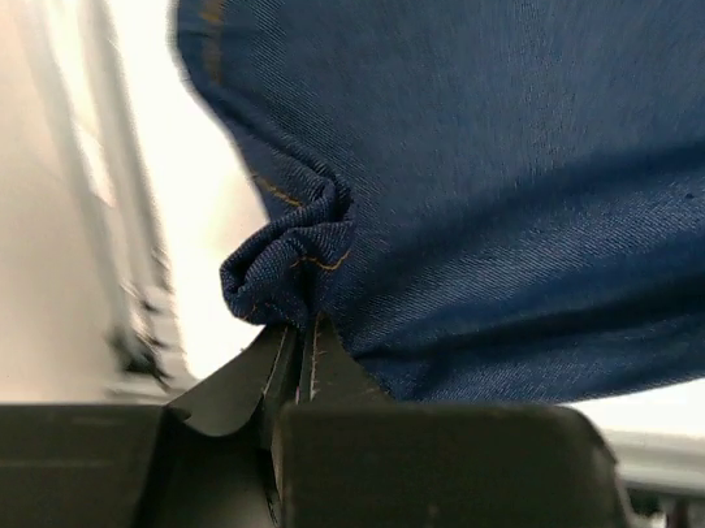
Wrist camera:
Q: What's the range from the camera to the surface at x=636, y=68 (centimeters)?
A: Approx. 16 cm.
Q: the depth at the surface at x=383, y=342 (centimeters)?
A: Approx. 19 cm.
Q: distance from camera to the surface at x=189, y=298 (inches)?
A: Approx. 10 in.
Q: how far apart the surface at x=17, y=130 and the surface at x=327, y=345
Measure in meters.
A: Approx. 0.17 m.
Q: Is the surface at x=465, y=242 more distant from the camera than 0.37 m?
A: No.
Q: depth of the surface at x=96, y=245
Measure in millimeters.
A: Approx. 254 mm.
